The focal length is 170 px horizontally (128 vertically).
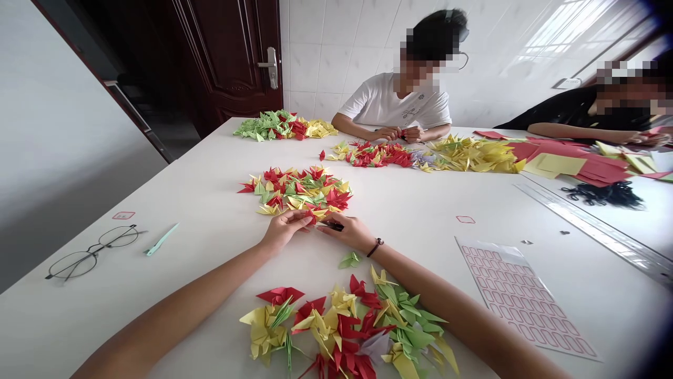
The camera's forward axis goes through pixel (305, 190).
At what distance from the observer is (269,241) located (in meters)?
0.287

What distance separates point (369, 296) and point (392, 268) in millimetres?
70

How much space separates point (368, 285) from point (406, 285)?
0.061 meters

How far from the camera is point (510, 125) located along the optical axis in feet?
4.251

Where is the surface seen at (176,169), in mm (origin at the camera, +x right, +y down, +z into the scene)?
(-401, -85, 517)

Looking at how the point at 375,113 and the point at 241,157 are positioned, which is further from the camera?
the point at 375,113

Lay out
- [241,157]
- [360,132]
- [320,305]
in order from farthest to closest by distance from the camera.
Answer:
[360,132] > [241,157] > [320,305]

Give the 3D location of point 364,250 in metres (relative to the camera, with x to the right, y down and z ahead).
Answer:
(0.112, 0.149, 0.310)

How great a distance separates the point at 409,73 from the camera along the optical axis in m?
0.692

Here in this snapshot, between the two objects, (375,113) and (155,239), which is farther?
(375,113)

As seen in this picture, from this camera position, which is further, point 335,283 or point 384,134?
point 384,134

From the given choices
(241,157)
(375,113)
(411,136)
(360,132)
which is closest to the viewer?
(241,157)

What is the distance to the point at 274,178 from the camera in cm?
48.8

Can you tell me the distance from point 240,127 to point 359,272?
0.914 metres

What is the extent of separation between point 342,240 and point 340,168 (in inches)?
14.28

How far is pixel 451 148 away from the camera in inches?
27.55

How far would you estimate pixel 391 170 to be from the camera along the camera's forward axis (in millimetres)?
589

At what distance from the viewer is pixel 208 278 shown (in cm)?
24.5

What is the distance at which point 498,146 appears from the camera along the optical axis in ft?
2.001

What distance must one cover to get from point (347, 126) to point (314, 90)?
119.8 centimetres

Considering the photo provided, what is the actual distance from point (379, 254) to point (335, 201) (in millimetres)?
181

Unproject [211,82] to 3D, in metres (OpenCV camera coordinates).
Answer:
(-0.814, -1.251, 1.452)

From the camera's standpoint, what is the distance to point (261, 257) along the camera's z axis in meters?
0.273
